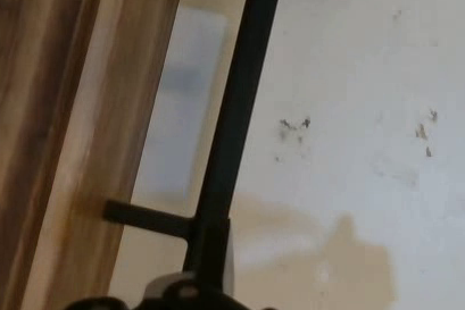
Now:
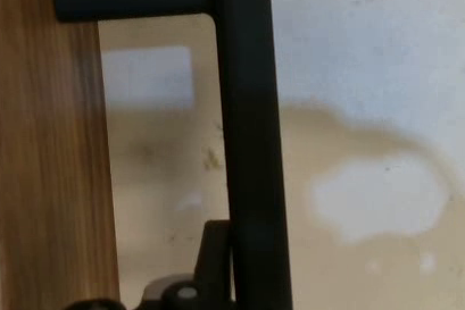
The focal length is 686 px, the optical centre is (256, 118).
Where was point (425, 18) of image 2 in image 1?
out of view
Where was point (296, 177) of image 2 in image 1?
out of view
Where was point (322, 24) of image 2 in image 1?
out of view
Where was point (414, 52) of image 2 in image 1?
out of view
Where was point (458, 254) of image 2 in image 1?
out of view
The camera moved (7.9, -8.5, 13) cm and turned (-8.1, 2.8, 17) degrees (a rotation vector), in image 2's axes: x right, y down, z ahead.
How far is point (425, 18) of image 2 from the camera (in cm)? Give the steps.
Same point in image 1: out of view, so can't triangulate
Depth ≈ 24.6 cm
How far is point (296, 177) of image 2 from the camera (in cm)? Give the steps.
Same point in image 1: out of view, so can't triangulate
Depth ≈ 24.8 cm
